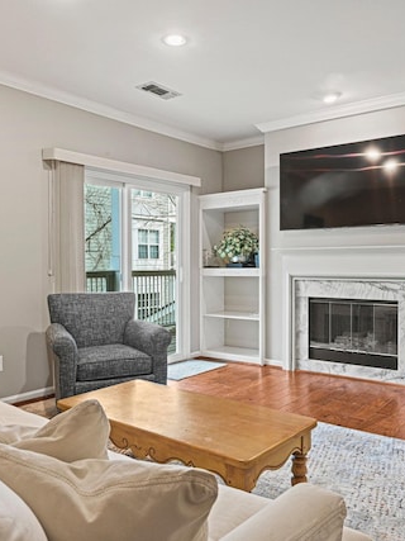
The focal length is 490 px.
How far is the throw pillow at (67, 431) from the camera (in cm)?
99.8
